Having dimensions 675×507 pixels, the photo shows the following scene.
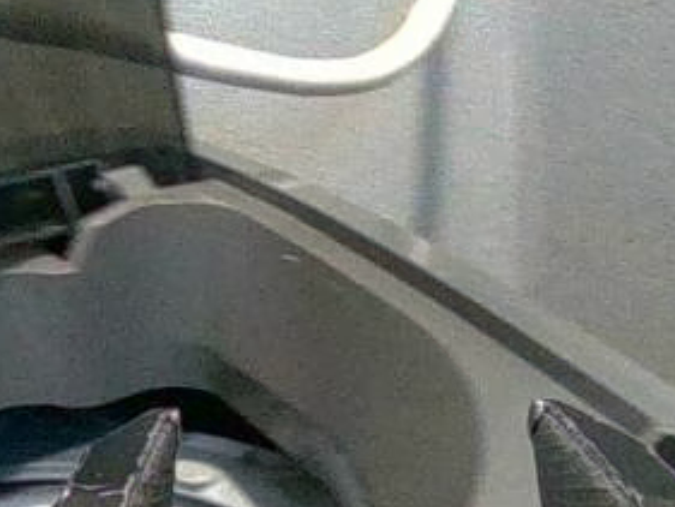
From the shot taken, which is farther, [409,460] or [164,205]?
[164,205]

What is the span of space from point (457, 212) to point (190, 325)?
42.7 centimetres

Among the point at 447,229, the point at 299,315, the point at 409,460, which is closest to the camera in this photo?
the point at 409,460

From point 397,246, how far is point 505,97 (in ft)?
1.593

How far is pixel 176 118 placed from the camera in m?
0.454

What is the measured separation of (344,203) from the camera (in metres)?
0.399

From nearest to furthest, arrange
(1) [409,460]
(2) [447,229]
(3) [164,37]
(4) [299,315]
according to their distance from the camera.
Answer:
(1) [409,460], (4) [299,315], (3) [164,37], (2) [447,229]

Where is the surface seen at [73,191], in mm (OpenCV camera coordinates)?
(-117, -27, 424)

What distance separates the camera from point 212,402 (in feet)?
1.438

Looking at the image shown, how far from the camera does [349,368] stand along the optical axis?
34.7cm

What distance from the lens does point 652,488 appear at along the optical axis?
9.1 cm

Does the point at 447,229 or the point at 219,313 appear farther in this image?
the point at 447,229

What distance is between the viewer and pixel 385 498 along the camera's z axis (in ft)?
1.047

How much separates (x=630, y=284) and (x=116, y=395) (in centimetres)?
46.3

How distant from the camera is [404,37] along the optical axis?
0.542m

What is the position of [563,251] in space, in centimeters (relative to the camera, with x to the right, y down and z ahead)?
(17.9, 0.0, 81.4)

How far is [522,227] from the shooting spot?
0.845m

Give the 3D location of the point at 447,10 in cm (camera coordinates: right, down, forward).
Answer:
(5.9, -13.3, 56.2)

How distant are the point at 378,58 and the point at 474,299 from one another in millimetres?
245

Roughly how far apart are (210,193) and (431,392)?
16.6 centimetres

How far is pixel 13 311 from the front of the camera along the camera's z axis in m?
0.412

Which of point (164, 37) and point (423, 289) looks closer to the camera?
point (423, 289)

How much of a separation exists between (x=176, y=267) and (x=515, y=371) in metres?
0.181
